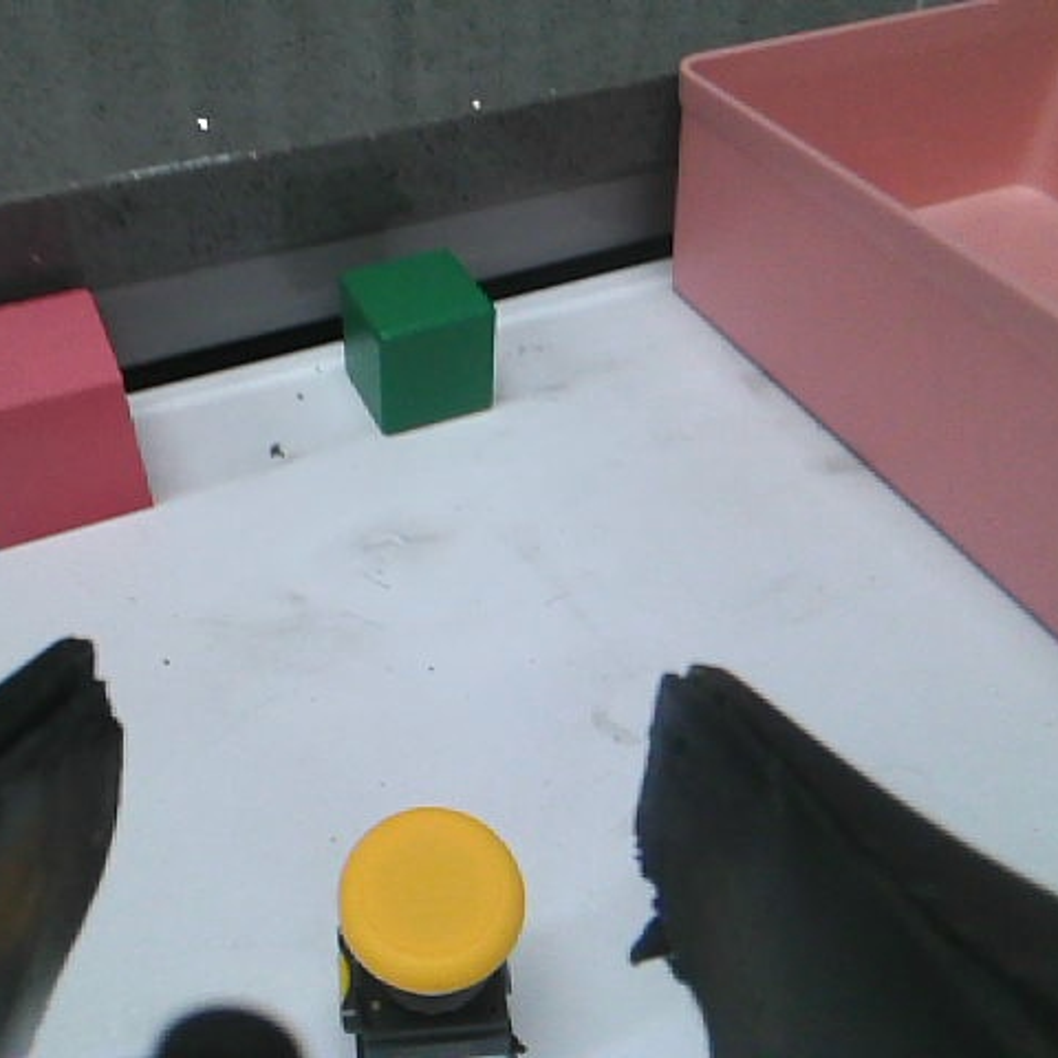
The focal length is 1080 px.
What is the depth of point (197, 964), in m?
0.281
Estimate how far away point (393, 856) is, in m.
0.220
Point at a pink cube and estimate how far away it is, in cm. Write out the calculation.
Location: (29, 386)
Edges: (7, 306), (64, 531)
Apparent span = √((64 − 7)² + (531 − 306)²) = 232 px
True span ≈ 8.5 cm
Distance from the camera = focal length × true span ÷ apparent span = 1080 × 8.5 ÷ 232 = 39.6 cm
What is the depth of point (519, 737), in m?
0.331
